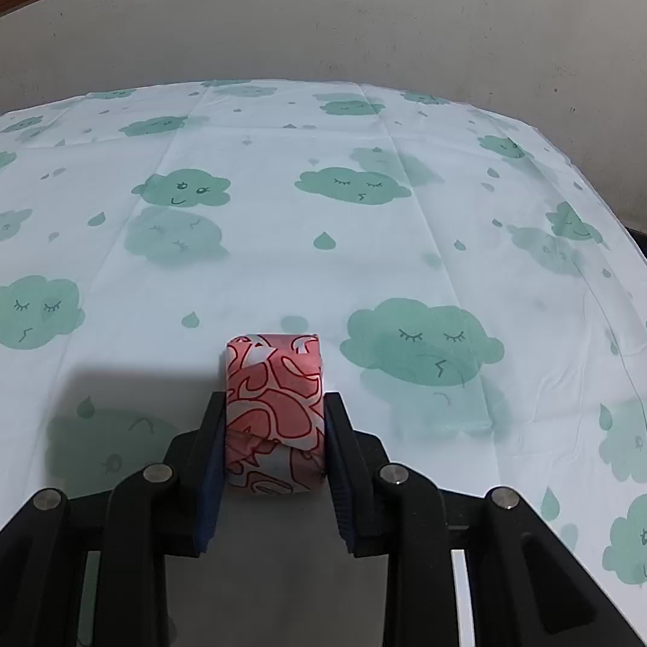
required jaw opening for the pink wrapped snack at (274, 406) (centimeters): 2.8
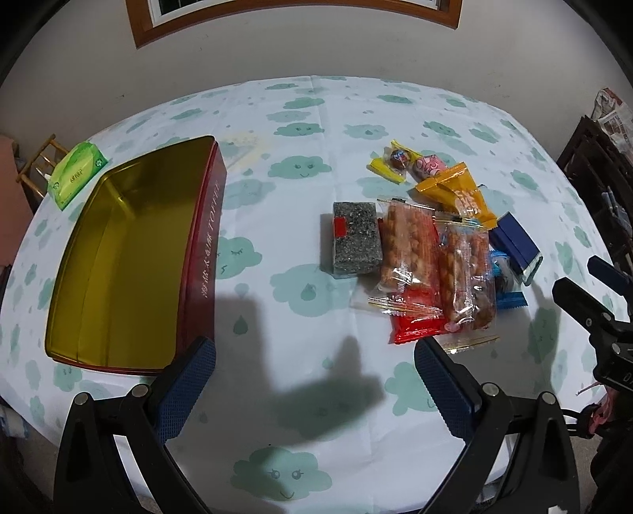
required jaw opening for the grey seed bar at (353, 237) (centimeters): 3.6
